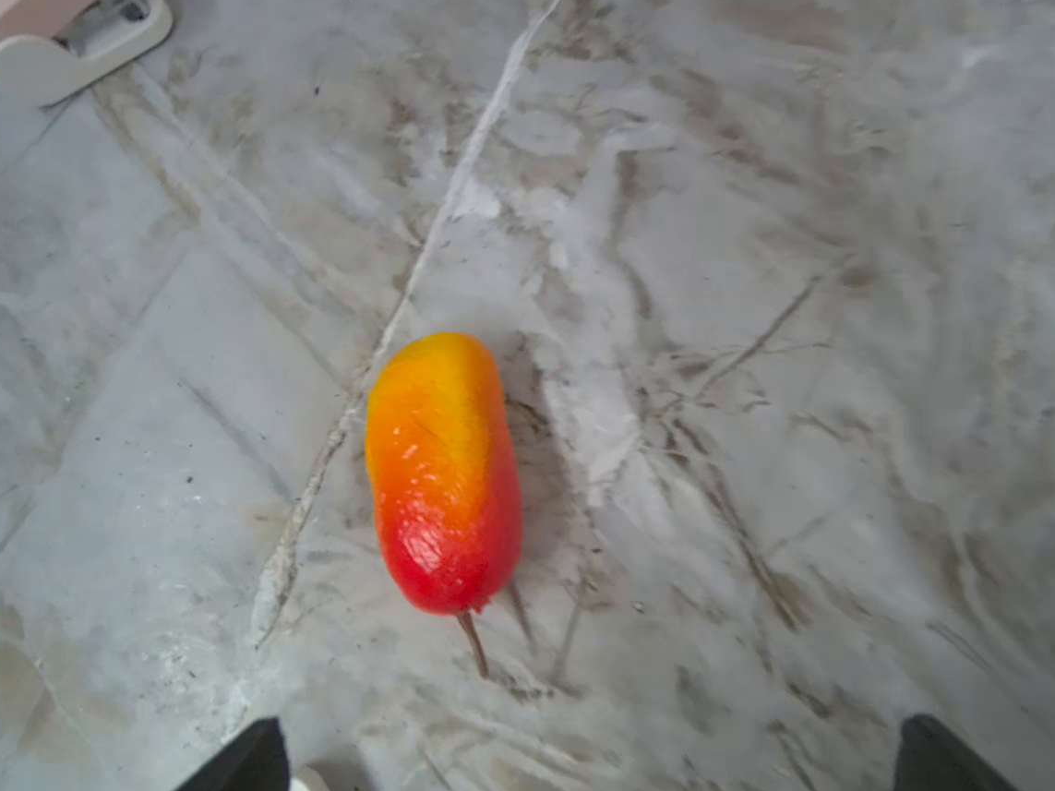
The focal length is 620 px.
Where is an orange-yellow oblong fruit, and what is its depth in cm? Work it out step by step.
Location: (444, 476)
Opposite edges: (421, 339), (465, 612)
Apparent span = √((465 − 421)² + (612 − 339)²) = 277 px
Physical span ≈ 7.6 cm
Distance = focal length × physical span ÷ apparent span = 620 × 7.6 ÷ 277 = 17.0 cm
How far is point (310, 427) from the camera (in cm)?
21.5
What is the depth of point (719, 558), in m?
0.21
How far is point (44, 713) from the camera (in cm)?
18.6
